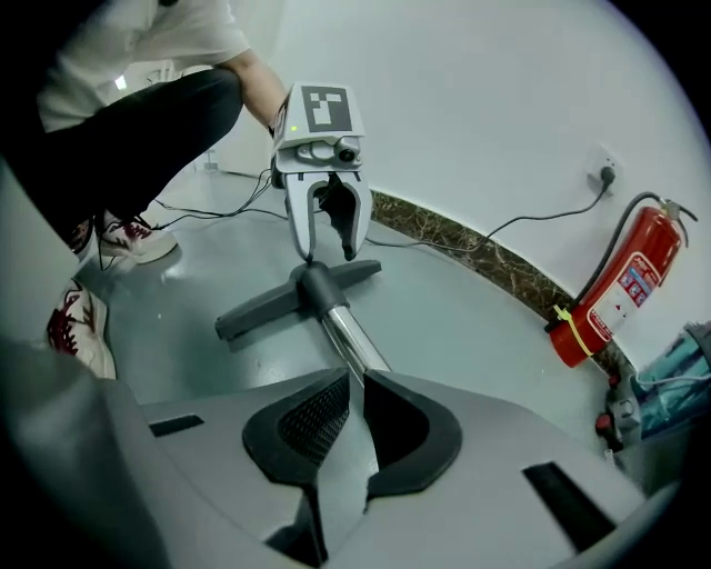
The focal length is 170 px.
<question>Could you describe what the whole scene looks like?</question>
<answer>A person in dark trousers and a white top crouches on a smooth greenish-grey floor beside a white wall. A grey gripper with a black-and-white marker is held over a dark T-shaped piece with a shiny metal tube, while another gripper's jaws fill the foreground. A red fire extinguisher stands by the wall on the right.</answer>
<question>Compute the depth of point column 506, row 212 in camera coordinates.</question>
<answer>32.1 cm.</answer>
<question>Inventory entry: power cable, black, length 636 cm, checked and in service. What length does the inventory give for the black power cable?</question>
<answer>636 cm</answer>
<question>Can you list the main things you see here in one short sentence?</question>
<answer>I see a crouching person, a gripper with a black-and-white marker, a T-shaped piece with a shiny metal tube, a fire extinguisher, and a cable plugged into the wall.</answer>
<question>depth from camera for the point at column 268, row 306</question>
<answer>20.8 cm.</answer>
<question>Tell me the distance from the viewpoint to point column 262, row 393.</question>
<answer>6.3 cm.</answer>
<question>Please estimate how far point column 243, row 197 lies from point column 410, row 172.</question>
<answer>67.8 cm.</answer>
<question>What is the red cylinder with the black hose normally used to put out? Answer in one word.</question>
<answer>Fire</answer>
